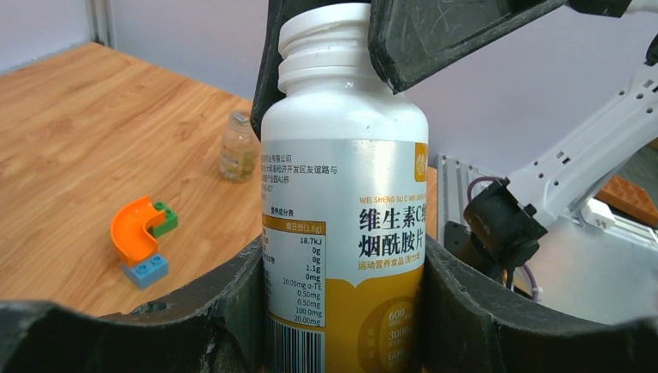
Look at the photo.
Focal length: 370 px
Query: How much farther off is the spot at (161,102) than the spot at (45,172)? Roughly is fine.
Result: 7 inches
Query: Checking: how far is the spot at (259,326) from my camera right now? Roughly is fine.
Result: 4 inches
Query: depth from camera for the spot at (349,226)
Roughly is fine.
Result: 4 inches
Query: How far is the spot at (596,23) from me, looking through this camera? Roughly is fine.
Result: 22 inches
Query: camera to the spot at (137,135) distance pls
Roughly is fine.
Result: 22 inches
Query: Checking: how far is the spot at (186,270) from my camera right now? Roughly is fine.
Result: 16 inches
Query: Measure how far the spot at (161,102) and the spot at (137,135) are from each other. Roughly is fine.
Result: 4 inches
